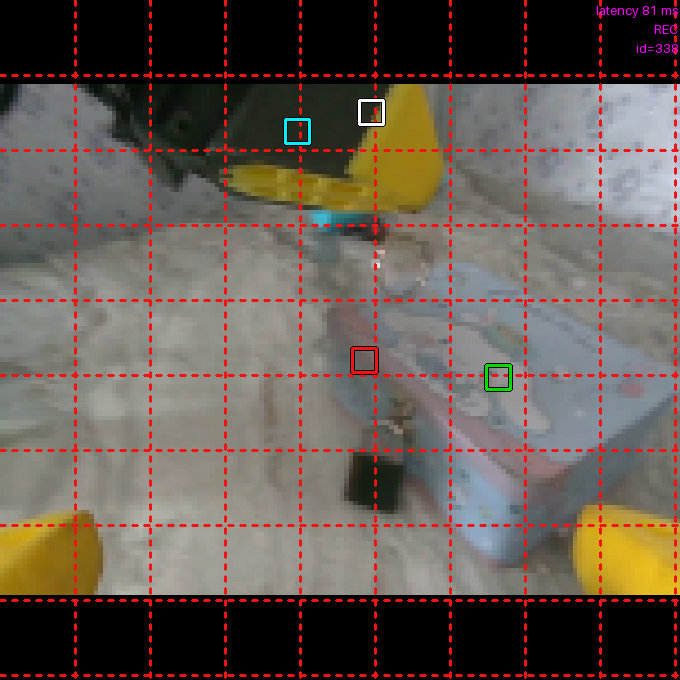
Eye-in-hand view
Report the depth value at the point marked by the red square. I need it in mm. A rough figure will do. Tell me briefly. About 300 mm.
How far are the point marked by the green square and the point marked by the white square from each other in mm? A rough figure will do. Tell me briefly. Close to 181 mm.
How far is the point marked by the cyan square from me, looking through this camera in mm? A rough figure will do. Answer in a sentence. It's roughly 128 mm from the lens.
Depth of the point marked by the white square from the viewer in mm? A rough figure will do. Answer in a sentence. It's 131 mm away.
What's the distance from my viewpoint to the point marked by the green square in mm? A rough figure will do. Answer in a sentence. It's 273 mm away.
